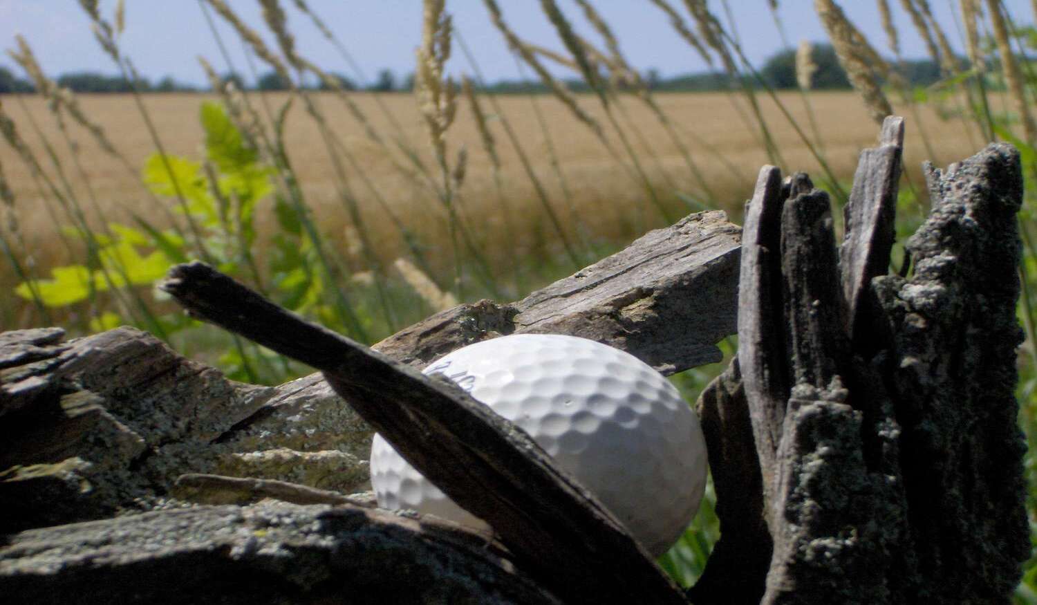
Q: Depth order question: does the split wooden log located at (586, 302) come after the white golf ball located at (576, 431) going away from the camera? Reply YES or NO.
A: YES
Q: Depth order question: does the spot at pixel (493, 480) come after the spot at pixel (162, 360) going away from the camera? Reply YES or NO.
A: NO
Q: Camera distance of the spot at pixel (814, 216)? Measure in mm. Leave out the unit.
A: 145
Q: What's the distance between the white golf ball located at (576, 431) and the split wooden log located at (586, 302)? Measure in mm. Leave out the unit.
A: 41
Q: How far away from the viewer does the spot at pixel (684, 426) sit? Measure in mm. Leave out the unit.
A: 158
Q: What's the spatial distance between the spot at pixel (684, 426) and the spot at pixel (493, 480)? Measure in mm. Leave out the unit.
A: 30
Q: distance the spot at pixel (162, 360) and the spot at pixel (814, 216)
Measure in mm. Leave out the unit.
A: 89
